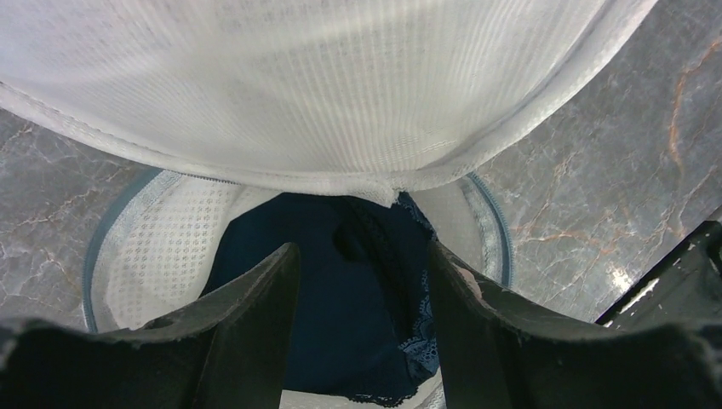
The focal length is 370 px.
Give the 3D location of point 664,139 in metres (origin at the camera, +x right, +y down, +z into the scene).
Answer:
(0.252, -0.056, 0.309)

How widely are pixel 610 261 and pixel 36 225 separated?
1.374 feet

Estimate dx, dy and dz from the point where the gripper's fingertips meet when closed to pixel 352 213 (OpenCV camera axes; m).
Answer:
(-0.006, -0.014, 0.056)

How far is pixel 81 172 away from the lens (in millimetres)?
233

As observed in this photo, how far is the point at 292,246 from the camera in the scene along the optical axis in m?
0.14

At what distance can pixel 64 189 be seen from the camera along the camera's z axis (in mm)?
232

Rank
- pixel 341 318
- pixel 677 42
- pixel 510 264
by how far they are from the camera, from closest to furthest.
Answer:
pixel 341 318 < pixel 510 264 < pixel 677 42

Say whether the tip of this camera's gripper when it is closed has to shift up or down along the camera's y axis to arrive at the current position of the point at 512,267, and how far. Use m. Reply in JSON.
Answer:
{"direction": "down", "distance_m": 0.030}

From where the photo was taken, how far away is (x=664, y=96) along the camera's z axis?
0.31m

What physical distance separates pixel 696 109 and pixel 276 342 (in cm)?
39.1

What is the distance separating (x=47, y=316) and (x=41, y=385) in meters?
0.27

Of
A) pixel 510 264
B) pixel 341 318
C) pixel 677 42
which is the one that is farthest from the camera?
pixel 677 42

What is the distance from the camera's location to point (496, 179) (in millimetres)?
283

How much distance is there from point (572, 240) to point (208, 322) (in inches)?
11.74

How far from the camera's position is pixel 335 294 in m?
0.19

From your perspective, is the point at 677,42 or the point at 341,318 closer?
the point at 341,318

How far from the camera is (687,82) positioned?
1.020 ft

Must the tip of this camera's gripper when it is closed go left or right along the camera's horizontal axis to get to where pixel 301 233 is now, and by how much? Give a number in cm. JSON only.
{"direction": "left", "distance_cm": 3.5}

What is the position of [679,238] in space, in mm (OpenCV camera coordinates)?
(270, 28, 315)

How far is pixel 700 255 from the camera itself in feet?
1.04

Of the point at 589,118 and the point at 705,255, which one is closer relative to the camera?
the point at 589,118

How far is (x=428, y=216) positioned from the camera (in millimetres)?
270

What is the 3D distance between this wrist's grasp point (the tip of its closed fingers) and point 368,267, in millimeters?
50

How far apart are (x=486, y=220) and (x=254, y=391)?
22.9cm

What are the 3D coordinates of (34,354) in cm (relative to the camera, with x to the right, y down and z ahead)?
(-3.2, 1.4, 3.5)

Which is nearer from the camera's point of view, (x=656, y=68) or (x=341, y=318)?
(x=341, y=318)

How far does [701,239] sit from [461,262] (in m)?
0.33
